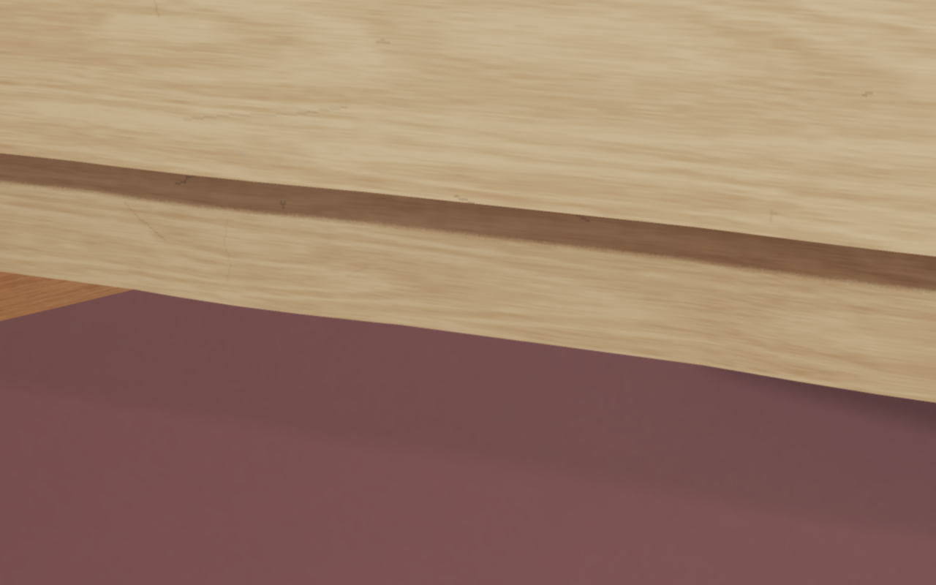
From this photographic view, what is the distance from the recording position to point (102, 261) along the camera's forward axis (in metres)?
0.310

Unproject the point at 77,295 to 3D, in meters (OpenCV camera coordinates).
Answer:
(-0.869, 0.007, 3.140)

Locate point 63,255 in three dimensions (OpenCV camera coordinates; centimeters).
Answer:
(-9.0, -0.8, 31.2)

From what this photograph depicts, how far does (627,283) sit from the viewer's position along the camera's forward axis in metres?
0.273

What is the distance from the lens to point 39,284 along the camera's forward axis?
3212mm

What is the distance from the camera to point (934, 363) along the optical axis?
0.257m

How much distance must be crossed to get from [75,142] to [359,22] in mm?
66

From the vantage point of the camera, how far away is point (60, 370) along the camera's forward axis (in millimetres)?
562

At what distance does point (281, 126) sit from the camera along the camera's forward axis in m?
0.265

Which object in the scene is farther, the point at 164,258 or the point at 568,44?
the point at 164,258

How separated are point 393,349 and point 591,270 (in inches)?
12.85

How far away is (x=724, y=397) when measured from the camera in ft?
1.815

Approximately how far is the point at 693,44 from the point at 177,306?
440 mm

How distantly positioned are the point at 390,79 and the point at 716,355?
0.082 m

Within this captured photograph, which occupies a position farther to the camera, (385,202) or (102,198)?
(102,198)

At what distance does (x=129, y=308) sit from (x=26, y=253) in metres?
0.326

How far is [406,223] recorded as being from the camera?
284 millimetres

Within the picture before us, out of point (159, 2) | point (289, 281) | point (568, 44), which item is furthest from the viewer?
point (289, 281)

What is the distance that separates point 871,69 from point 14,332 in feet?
1.502

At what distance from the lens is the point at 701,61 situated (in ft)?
0.782

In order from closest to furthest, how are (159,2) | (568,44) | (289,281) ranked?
(568,44) → (159,2) → (289,281)

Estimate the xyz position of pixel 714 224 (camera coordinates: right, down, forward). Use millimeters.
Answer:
(43, -12, 244)

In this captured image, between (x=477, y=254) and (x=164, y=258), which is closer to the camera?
(x=477, y=254)
